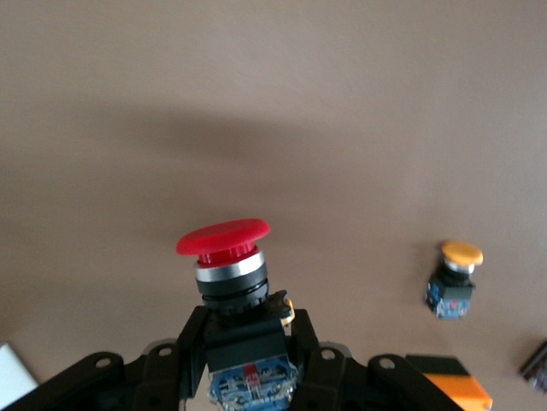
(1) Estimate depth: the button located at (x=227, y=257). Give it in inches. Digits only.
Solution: 5.4
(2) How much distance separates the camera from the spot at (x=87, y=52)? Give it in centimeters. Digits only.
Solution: 27.1
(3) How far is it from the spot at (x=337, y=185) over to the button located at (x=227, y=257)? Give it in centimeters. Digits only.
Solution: 21.2
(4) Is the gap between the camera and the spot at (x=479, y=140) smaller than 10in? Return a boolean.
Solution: False
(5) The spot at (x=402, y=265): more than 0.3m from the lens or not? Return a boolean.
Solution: True
